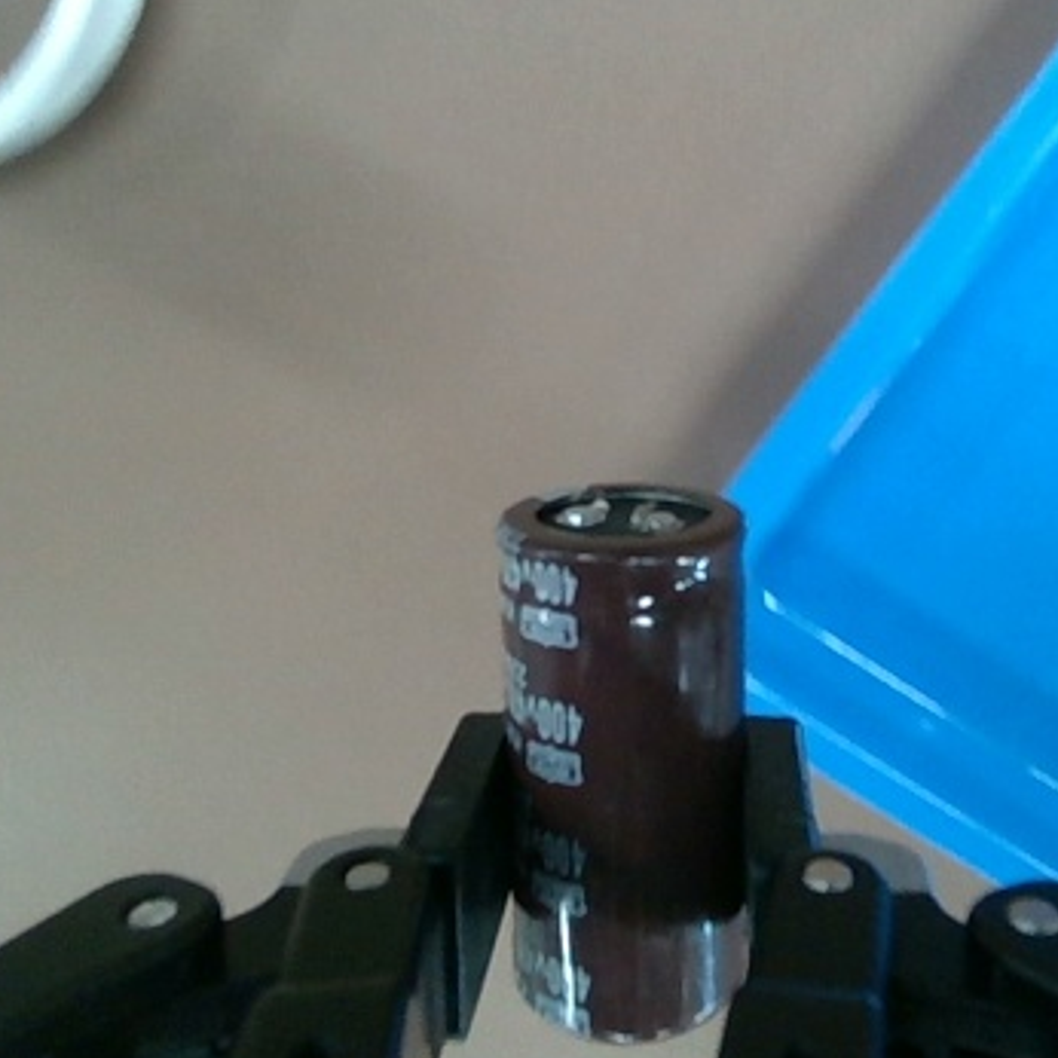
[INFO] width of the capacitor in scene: 28 millimeters
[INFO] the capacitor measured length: 66 millimeters
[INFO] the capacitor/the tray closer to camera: The capacitor
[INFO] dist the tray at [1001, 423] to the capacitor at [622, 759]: 222 millimeters
